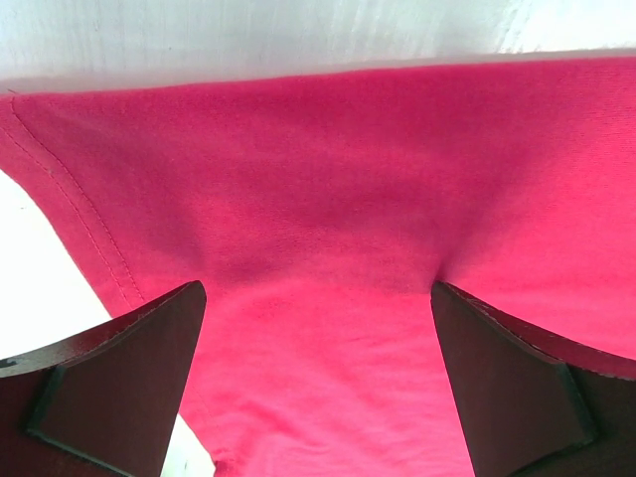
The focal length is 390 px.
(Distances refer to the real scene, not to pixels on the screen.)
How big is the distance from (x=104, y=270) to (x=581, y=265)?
185mm

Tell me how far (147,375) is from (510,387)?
0.090 metres

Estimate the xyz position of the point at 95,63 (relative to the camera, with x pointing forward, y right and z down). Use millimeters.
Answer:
(110, -64, -52)

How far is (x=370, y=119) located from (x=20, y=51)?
0.101m

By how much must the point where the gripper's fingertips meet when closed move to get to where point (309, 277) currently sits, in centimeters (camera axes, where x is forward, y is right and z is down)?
(0.6, -0.3, -0.4)

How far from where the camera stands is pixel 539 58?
0.319 feet

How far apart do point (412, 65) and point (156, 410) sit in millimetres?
117

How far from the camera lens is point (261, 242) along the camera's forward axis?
145 mm

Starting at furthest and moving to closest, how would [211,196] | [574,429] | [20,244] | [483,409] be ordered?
[20,244] → [211,196] → [483,409] → [574,429]

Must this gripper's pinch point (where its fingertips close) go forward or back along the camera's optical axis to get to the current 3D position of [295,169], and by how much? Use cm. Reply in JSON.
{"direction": "back", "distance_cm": 2.6}

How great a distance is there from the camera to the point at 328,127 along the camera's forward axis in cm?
11.3

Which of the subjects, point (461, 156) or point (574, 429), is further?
point (461, 156)

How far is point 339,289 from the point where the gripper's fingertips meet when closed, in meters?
0.013

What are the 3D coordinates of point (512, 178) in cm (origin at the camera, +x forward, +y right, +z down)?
(11.8, 5.9, -2.0)

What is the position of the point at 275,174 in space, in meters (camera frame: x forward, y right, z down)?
(0.125, -0.014, -0.023)

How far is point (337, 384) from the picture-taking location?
8.06 inches

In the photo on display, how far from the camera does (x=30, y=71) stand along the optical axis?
0.113 m

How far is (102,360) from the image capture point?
8.2cm

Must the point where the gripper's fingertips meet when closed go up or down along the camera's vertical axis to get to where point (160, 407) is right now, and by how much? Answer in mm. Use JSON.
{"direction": "down", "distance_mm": 29}

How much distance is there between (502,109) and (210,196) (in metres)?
0.094

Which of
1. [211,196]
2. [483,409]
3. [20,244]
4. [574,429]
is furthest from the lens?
[20,244]

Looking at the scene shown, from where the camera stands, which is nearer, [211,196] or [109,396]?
[109,396]

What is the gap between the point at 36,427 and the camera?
6.3 centimetres

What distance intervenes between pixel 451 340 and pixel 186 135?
0.347ft

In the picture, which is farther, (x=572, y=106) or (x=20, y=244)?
(x=20, y=244)

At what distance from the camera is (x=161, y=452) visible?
112 mm

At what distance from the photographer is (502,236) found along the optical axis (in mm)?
133
